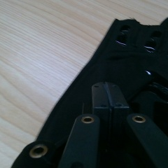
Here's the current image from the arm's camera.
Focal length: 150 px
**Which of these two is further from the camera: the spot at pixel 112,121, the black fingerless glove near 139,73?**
the black fingerless glove near 139,73

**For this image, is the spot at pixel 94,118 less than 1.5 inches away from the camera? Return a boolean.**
false

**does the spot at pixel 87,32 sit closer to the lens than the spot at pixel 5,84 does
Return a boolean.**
false

